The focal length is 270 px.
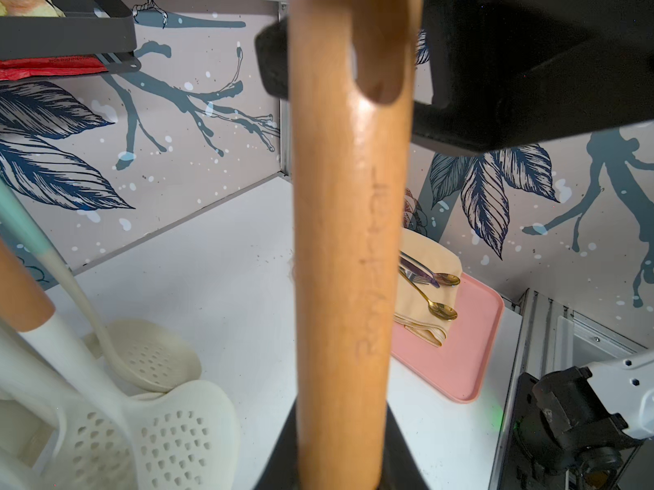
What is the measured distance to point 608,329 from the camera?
1.816 ft

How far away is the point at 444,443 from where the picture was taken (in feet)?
1.26

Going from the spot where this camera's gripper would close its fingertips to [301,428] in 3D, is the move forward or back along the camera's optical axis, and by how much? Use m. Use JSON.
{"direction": "back", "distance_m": 0.043}

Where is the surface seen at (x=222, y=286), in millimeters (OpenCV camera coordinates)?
(-196, 73, 533)

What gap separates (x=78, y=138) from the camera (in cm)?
48.7

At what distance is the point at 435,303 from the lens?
0.54 m

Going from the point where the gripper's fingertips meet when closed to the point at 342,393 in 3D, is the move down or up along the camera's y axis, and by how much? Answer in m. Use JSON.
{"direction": "up", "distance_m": 0.025}

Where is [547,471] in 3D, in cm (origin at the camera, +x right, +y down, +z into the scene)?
(28.9, 27.7, 35.4)

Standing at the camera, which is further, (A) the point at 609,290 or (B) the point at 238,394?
(A) the point at 609,290

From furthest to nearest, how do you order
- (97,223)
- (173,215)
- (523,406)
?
(173,215), (97,223), (523,406)

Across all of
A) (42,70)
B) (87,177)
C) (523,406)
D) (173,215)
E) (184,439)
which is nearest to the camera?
(184,439)

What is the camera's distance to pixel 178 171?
65.0 cm

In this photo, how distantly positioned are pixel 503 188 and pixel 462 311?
252 millimetres

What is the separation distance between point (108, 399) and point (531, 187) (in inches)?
26.31

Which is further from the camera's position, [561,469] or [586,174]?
[586,174]

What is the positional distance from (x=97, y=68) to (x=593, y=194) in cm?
76.6

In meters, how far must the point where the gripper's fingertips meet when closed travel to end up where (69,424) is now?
0.23

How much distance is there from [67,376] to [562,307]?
786 mm

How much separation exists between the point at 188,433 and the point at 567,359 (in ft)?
2.03

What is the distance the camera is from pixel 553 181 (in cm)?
49.5

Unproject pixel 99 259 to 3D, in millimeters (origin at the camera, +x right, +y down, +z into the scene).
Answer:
(-460, 26, 578)

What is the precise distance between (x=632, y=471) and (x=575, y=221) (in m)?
0.39

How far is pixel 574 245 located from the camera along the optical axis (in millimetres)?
522

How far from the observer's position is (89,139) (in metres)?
0.50

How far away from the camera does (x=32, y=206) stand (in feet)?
1.57

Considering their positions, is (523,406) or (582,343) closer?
(523,406)

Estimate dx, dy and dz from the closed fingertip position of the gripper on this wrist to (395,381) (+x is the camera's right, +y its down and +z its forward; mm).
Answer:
(106, 154, 342)
